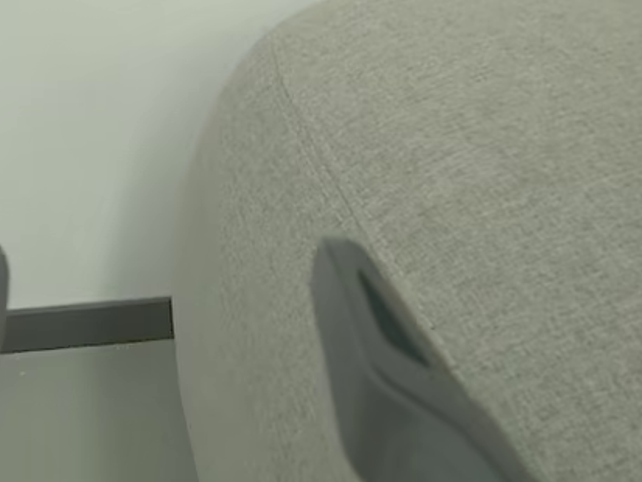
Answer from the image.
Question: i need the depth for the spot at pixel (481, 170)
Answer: ~23.3cm

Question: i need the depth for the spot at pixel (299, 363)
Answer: ~23.9cm

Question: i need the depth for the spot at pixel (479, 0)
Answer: ~31.5cm

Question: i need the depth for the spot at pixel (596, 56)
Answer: ~27.2cm

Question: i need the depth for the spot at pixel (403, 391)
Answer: ~8.3cm

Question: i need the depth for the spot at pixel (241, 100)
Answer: ~32.3cm

